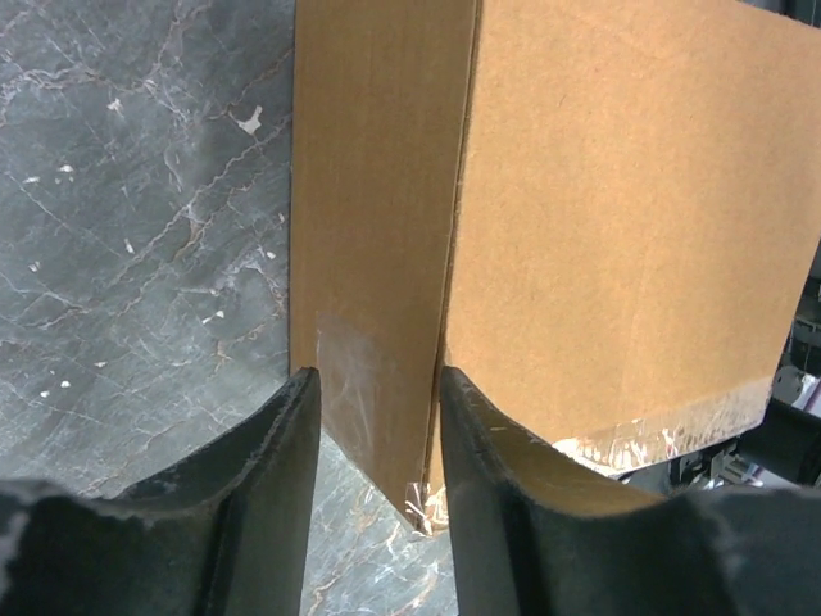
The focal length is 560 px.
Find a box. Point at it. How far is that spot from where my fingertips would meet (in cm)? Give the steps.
Where the fingertips would meet: pixel (377, 379), depth ≈ 14.9 cm
Box: pixel (570, 154), depth ≈ 14.6 cm
Forward = object depth - fingertip depth = 14.6 - 14.9 = -0.3 cm
Right of the fingertips ≈ 5.1 cm
Down from the fingertips ≈ -6.0 cm
Distance = sqrt(forward^2 + right^2 + down^2) = sqrt((-0.3)^2 + 5.1^2 + (-6.0)^2) = 7.9 cm
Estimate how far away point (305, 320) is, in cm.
21.9
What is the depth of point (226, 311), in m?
0.226
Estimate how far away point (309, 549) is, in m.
0.293
